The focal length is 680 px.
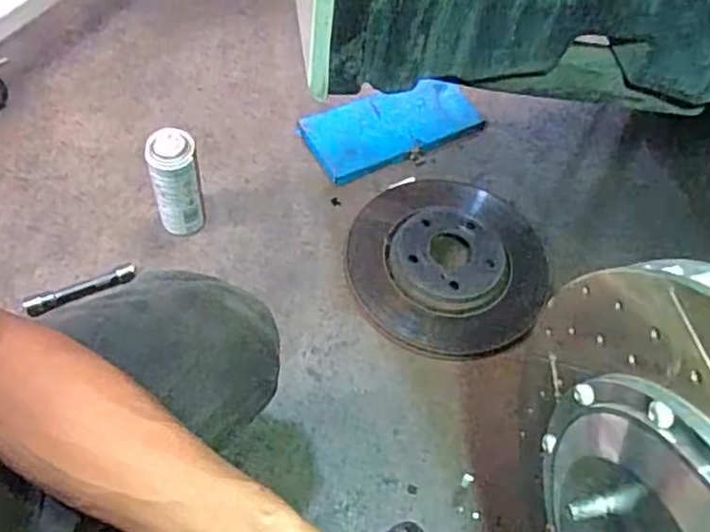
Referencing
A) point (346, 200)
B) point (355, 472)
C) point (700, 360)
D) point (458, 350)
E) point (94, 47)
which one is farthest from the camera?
point (94, 47)

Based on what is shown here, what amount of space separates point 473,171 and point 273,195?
332mm

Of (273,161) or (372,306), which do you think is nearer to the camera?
(372,306)

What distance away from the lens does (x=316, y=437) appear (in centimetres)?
84.7

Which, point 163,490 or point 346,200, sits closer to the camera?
point 163,490

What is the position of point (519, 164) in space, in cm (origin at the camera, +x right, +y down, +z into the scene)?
(27.2, -16.8, 113.0)

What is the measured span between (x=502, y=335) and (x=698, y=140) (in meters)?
0.517

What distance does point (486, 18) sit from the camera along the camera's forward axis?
1.821 feet

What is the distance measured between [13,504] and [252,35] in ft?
3.150

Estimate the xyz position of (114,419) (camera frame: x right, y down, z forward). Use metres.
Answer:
(-0.143, 0.091, 0.398)

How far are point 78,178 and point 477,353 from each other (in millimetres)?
646

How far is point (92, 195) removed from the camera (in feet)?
3.287

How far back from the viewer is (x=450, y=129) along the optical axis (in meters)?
1.131

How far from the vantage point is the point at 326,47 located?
52.8 cm

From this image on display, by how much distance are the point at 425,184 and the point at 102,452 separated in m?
0.739

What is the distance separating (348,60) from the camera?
1.768ft

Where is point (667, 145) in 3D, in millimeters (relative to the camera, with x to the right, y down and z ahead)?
(519, -200, 1139)

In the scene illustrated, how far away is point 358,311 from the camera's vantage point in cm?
93.9

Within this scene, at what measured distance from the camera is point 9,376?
0.400m

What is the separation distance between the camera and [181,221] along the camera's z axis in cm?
95.7

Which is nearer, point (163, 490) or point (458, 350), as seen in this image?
point (163, 490)

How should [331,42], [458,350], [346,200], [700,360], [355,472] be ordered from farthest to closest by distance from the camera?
[346,200]
[458,350]
[355,472]
[331,42]
[700,360]

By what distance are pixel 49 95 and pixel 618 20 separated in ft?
2.962
